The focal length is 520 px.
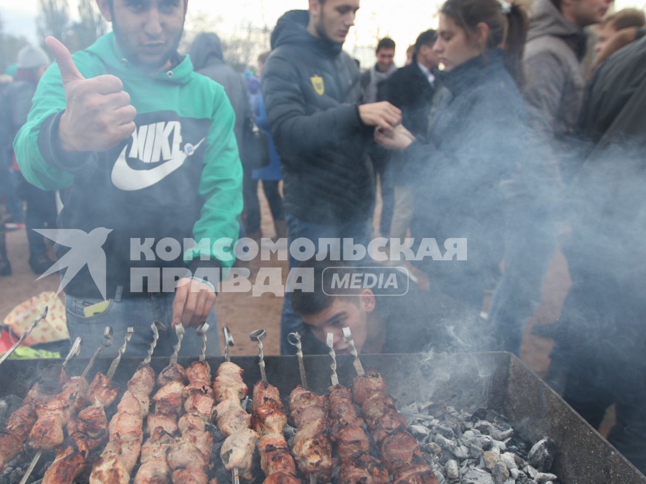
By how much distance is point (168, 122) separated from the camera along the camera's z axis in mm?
2633

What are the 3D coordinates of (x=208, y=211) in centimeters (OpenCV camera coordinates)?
(-63, -17, 276)

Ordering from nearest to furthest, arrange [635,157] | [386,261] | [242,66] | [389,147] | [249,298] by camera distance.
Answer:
[635,157] < [389,147] < [386,261] < [249,298] < [242,66]

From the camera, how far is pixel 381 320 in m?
3.92

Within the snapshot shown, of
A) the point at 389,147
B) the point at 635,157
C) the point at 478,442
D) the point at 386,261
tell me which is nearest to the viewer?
the point at 478,442

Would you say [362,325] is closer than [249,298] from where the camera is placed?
Yes

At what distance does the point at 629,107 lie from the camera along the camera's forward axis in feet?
9.47

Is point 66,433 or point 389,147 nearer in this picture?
point 66,433

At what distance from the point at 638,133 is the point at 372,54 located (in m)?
10.1

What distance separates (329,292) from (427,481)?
141 cm

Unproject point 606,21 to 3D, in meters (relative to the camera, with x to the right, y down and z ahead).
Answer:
(2.52, -1.99, 5.21)

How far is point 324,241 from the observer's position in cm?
399

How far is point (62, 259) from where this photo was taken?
2.68 metres

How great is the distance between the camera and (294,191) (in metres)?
4.07

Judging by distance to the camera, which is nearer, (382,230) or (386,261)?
(386,261)

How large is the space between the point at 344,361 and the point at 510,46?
2.39 metres

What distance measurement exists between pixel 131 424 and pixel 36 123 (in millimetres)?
1390

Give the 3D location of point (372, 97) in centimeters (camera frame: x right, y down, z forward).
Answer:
(41, -129, 481)

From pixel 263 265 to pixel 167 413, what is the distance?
535 centimetres

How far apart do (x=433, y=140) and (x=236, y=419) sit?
2.73m

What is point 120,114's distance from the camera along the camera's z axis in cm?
179

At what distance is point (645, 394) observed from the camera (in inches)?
117

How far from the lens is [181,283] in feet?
7.98
